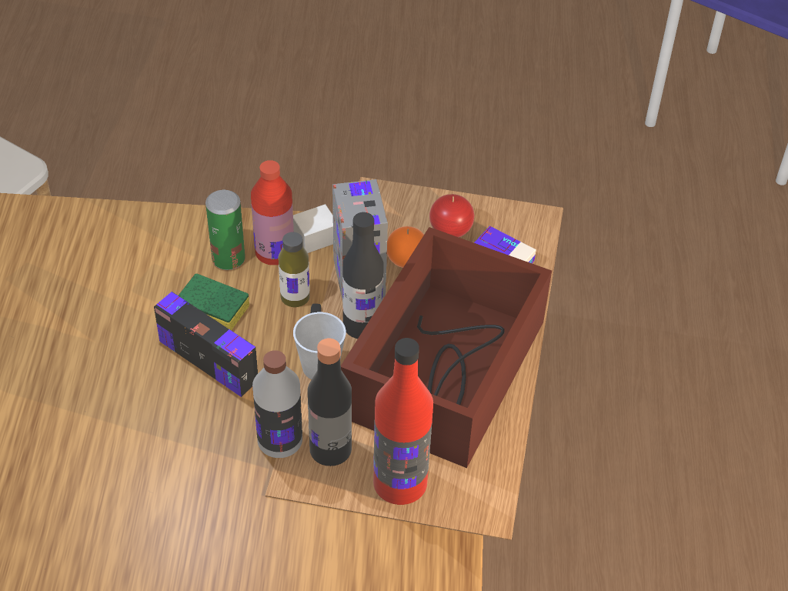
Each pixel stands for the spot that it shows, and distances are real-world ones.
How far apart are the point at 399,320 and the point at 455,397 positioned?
0.15m

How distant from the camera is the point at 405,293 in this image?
2.04 metres

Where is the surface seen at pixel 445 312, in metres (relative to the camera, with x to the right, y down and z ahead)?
(0.081, 0.026, 2.123)

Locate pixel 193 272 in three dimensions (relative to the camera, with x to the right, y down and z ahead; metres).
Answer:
(-0.318, -0.036, 2.171)

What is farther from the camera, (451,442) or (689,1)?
(689,1)

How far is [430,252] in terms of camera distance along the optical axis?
6.854 ft

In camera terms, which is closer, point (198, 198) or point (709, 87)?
point (198, 198)

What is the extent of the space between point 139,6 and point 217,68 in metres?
0.36

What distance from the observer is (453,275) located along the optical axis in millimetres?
2114

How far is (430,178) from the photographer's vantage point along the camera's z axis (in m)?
3.52

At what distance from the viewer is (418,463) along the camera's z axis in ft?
6.01

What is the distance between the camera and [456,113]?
12.098 feet

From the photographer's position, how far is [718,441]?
9.850 feet

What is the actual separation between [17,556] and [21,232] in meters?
0.60

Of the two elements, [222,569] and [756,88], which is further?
[756,88]

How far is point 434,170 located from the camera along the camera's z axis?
354.1cm

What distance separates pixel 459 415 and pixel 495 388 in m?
0.10
